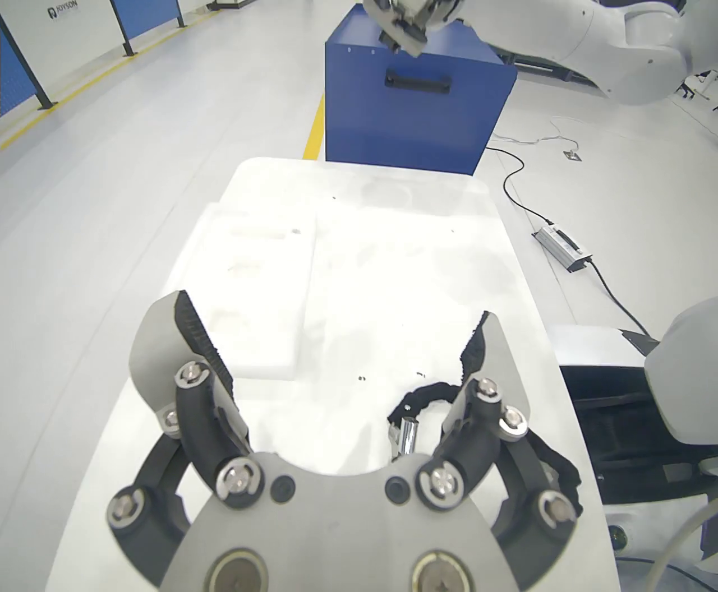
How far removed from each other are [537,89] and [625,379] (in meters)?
3.610

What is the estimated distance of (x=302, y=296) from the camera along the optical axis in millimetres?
385

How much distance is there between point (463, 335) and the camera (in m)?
0.403

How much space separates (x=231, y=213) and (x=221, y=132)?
6.147 ft

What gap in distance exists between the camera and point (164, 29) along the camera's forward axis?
347.9cm

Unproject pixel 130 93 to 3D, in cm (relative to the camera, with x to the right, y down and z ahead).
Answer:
(-193.7, -189.6, 225.9)

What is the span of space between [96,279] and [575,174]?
2993mm

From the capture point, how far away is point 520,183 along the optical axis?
173.6 cm

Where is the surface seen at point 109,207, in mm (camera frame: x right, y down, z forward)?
(-1271, -508, 1391)

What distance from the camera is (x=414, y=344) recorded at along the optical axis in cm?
39.0

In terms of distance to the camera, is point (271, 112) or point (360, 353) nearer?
point (360, 353)

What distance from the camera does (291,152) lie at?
1.767 m

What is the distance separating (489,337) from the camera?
0.105 meters

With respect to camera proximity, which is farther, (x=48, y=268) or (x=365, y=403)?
(x=48, y=268)

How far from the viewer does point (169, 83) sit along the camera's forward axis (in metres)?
2.381

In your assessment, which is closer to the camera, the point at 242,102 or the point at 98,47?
the point at 242,102

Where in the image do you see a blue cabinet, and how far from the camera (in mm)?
(417,107), 594 mm

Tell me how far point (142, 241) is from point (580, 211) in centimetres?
251.4

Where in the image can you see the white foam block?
(253, 279)
